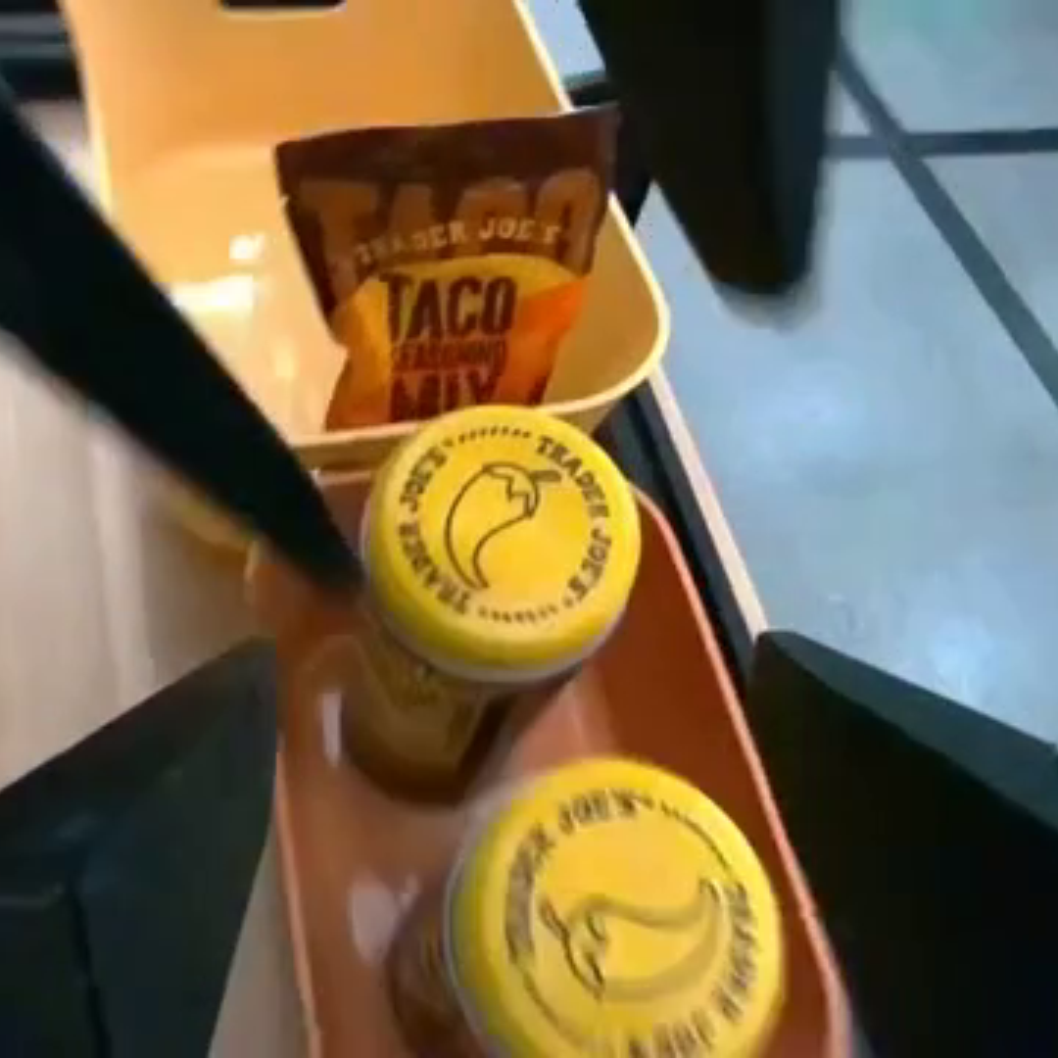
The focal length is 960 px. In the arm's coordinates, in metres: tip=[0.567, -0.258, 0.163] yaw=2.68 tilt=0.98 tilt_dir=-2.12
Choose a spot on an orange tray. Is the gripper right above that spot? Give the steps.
Orange tray: pixel (368, 847)
Going straight down, the gripper lands at: (389, 951)
Offset right in the picture ≈ -0.005 m
Offset up in the picture ≈ 0.023 m
Picture right, in the arm's axes = (cos(yaw), sin(yaw)) = (cos(2.68), sin(2.68)) = (-0.895, 0.445)
Picture up, in the arm's axes = (-sin(yaw), cos(yaw)) = (-0.445, -0.895)
Move = offset right · picture right + offset up · picture up = -0.005 · (-0.895, 0.445) + 0.023 · (-0.445, -0.895) = (-0.006, -0.023) m
Target = tip + move = (0.567, -0.258) + (-0.006, -0.023) = (0.561, -0.281) m
Length of the move = √((-0.006)² + (-0.023)²) = 0.024 m
Lined up (within 0.02 m)? 0.024 ≥ 0.02, so no
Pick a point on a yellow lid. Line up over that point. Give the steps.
Yellow lid: pixel (615, 930)
Going straight down, the gripper lands at: (389, 951)
Offset right in the picture ≈ 0.022 m
Offset up in the picture ≈ -0.017 m (measured in the arm's xy plane; from this camera angle, the point appears above the landing spot)
Picture right, in the arm's axes = (cos(yaw), sin(yaw)) = (cos(2.68), sin(2.68)) = (-0.895, 0.445)
Picture up, in the arm's axes = (-sin(yaw), cos(yaw)) = (-0.445, -0.895)
Move = offset right · picture right + offset up · picture up = 0.022 · (-0.895, 0.445) + (-0.017) · (-0.445, -0.895) = (-0.012, 0.025) m
Target = tip + move = (0.567, -0.258) + (-0.012, 0.025) = (0.555, -0.233) m
Length of the move = √((-0.012)² + 0.025²) = 0.028 m
Lined up to begin with (within 0.02 m)? 0.028 ≥ 0.02, so no
